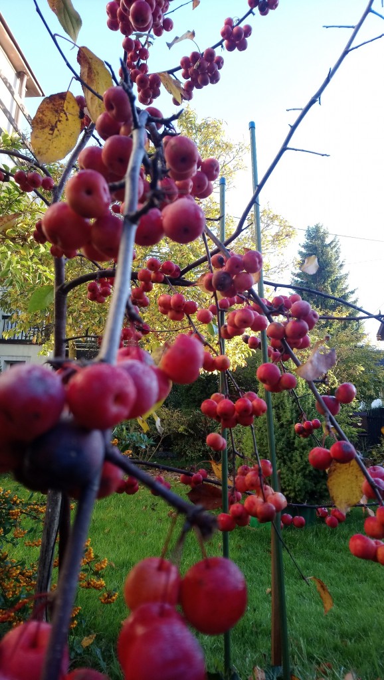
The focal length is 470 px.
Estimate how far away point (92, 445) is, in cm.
14.8
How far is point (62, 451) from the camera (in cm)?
14.3
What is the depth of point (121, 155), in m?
0.23
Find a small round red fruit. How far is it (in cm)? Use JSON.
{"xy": [213, 595], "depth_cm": 16.9}
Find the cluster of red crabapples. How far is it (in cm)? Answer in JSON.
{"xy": [111, 167], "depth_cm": 22.9}
